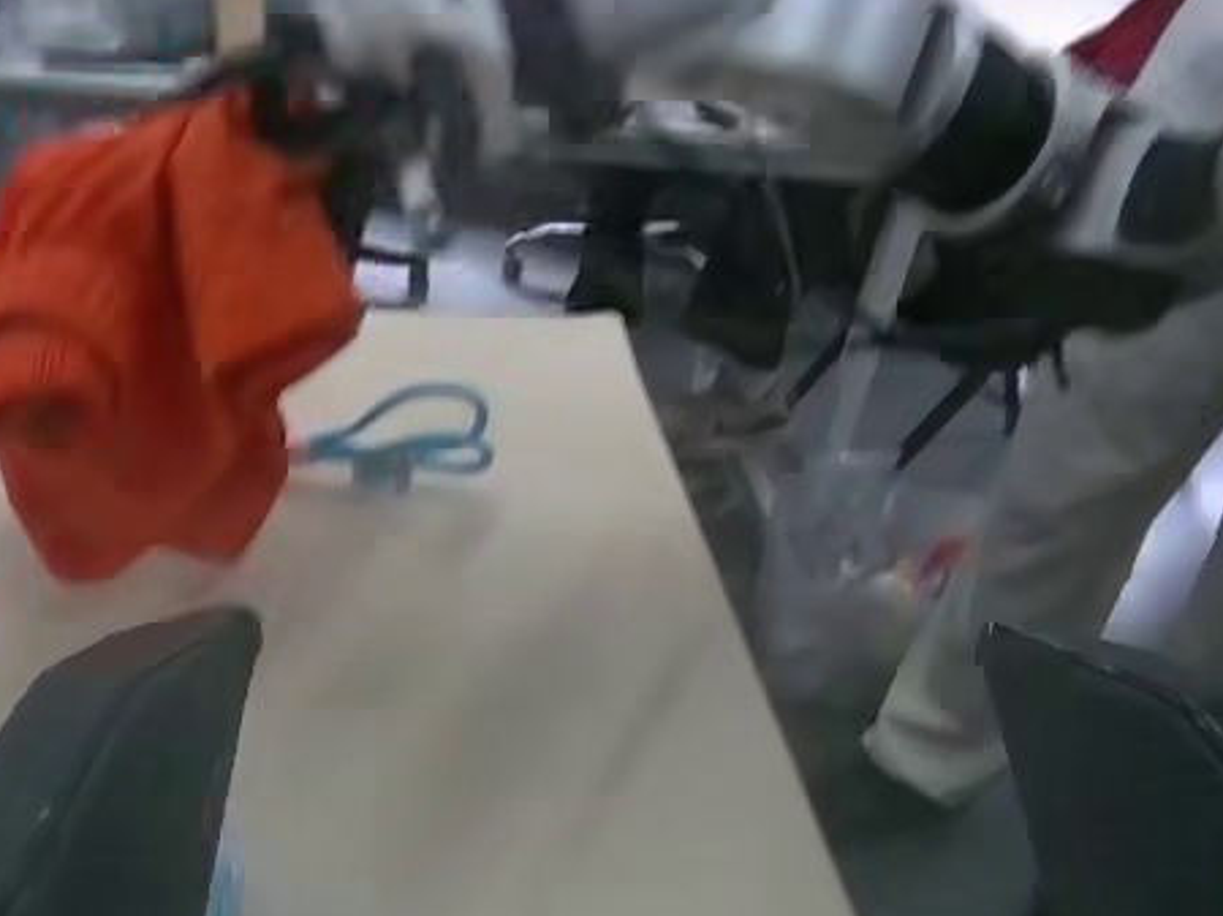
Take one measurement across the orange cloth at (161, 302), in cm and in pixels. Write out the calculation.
Real size ≈ 16.4 cm
Edges: (29, 536), (255, 139)
Apparent size = √((255 − 29)² + (536 − 139)²) = 457 px
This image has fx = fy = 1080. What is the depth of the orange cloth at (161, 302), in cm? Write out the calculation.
Distance = focal length × real size ÷ apparent size = 1080 × 16.4 ÷ 457 = 38.8 cm
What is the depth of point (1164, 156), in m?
0.355
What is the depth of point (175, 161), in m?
0.357
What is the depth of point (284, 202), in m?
0.353
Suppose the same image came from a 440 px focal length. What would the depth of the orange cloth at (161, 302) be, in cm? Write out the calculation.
Distance = focal length × real size ÷ apparent size = 440 × 16.4 ÷ 457 = 15.8 cm
